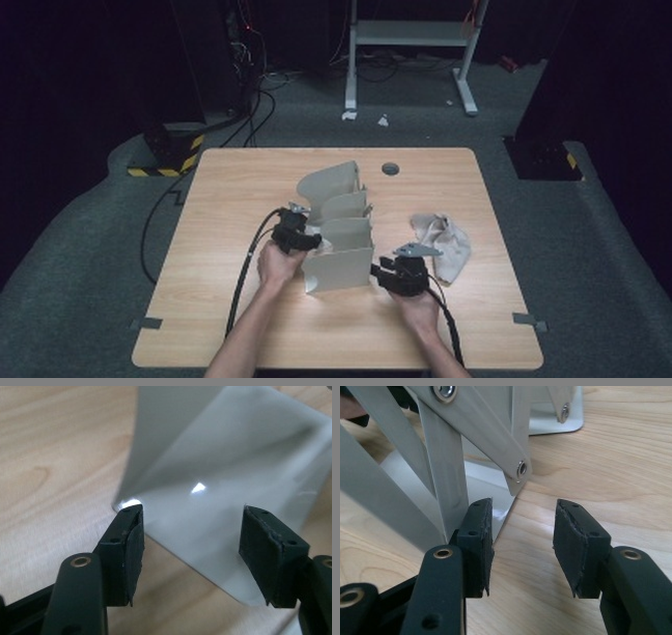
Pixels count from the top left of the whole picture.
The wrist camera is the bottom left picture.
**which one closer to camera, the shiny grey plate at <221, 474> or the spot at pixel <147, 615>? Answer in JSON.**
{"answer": "spot at pixel <147, 615>"}

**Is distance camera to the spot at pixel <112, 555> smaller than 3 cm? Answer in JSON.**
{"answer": false}

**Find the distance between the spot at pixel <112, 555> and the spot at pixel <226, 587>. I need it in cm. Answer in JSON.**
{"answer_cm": 6}

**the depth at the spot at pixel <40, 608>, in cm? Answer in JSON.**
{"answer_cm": 6}

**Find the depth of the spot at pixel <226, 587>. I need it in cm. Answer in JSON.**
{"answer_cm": 10}

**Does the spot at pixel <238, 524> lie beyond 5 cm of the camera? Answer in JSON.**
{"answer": true}

